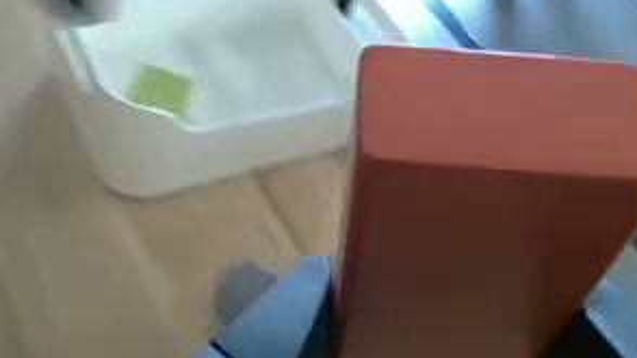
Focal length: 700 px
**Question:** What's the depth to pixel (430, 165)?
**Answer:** 6.9cm

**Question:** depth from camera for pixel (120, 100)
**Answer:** 34.6cm

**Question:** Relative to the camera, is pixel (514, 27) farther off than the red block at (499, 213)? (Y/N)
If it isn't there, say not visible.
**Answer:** Y

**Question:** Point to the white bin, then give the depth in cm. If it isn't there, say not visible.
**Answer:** (217, 85), 48.1cm

